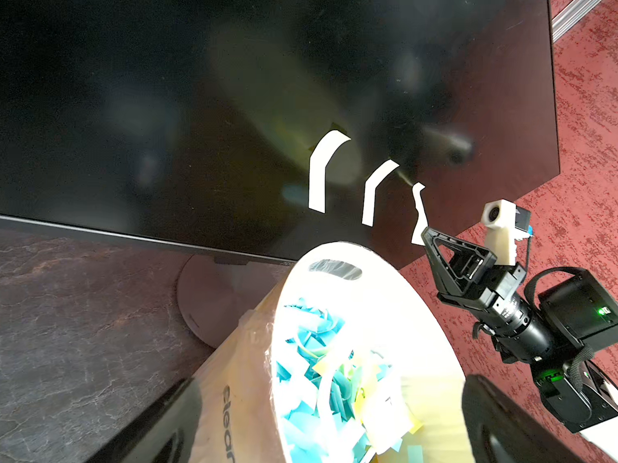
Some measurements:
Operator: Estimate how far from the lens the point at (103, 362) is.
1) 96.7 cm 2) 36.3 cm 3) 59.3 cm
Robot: 2)
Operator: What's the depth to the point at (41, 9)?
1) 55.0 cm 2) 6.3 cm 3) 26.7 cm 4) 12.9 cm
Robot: 4)
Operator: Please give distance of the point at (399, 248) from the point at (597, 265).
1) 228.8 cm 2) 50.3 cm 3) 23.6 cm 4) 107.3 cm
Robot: 2)
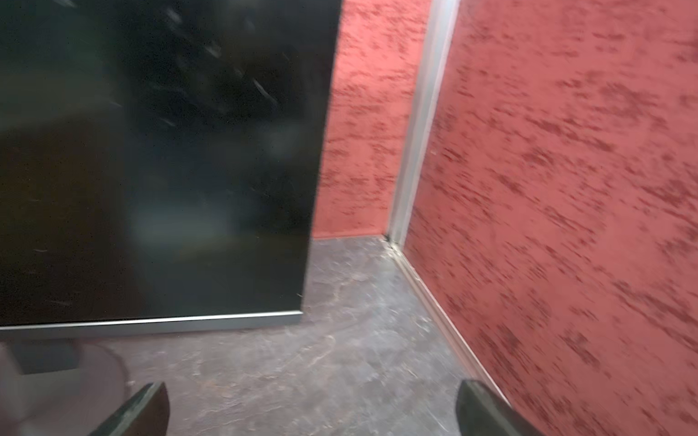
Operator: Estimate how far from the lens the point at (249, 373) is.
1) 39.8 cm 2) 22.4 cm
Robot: 1)
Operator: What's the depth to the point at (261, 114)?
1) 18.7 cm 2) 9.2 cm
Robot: 1)
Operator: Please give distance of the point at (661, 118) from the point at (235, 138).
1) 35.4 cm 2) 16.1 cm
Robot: 1)
